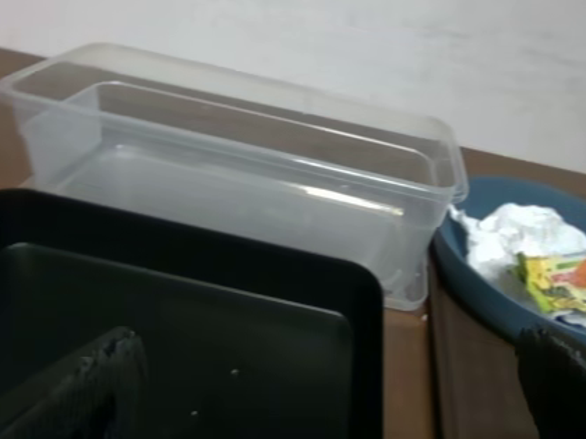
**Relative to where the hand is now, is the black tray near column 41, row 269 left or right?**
left

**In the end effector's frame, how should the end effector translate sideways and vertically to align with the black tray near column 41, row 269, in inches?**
left by 7.6; down by 4.3

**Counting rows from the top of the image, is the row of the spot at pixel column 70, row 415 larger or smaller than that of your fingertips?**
larger

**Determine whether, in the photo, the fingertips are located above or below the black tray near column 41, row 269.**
below

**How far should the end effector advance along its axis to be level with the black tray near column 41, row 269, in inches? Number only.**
6.9

